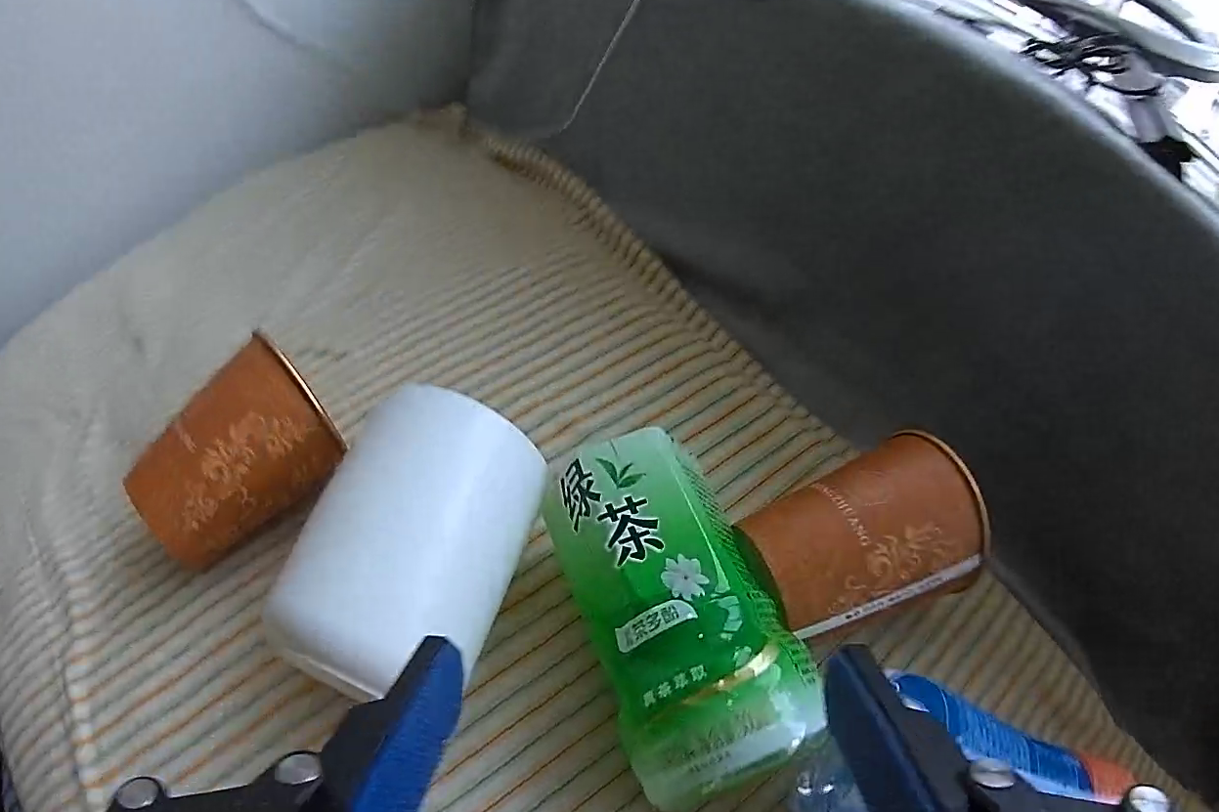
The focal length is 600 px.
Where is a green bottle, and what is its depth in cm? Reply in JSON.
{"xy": [718, 689], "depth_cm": 15.4}
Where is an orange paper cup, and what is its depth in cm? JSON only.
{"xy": [251, 443], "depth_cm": 18.7}
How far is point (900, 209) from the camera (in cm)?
24.3
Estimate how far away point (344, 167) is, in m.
0.38
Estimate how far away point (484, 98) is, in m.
0.43
